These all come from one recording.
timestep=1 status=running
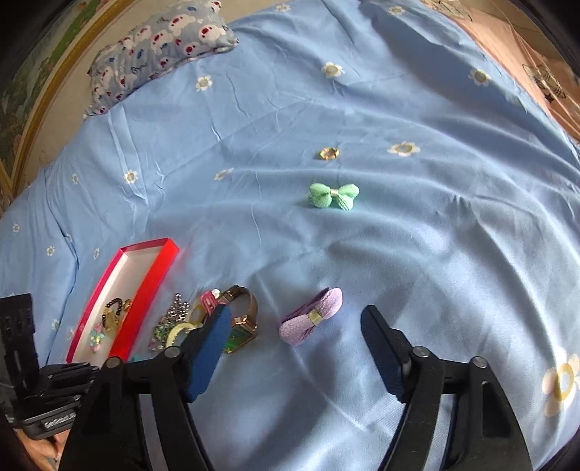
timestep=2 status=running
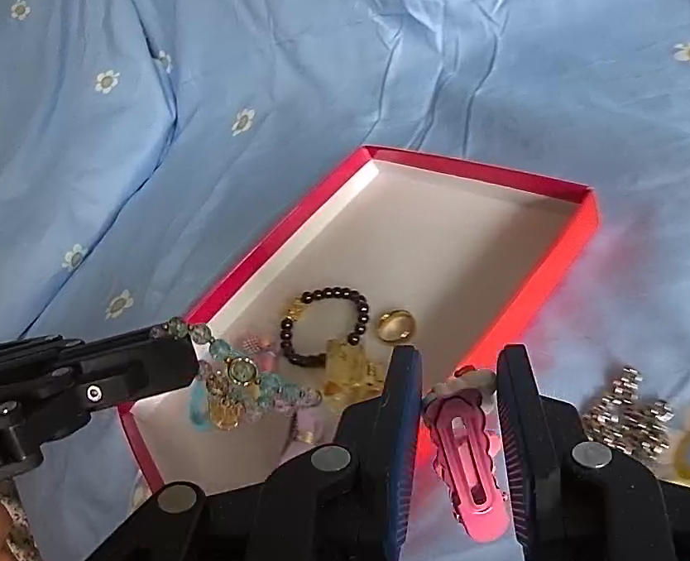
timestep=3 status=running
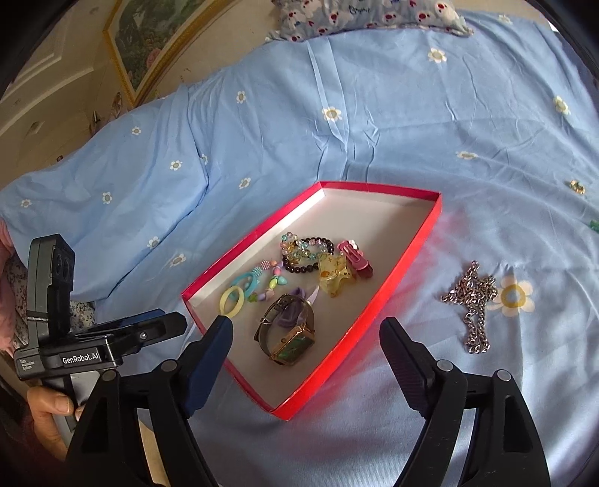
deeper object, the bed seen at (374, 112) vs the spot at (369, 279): the bed seen at (374, 112)
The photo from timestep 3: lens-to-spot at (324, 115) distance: 48.6 centimeters
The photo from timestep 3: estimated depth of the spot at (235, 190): 65.4 centimeters
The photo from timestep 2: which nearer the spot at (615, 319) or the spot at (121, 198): the spot at (615, 319)
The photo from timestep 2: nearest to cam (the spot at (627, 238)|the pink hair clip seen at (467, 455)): the pink hair clip seen at (467, 455)
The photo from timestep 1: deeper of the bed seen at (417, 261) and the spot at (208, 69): the spot at (208, 69)
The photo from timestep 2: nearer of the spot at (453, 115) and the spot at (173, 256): the spot at (453, 115)
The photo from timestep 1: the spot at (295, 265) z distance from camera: 20.0 centimeters
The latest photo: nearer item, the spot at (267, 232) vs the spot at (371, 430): the spot at (371, 430)
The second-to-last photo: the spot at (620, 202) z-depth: 26.0 centimeters
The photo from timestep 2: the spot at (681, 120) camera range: 25.9 centimeters
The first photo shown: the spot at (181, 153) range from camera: 48.3 centimeters
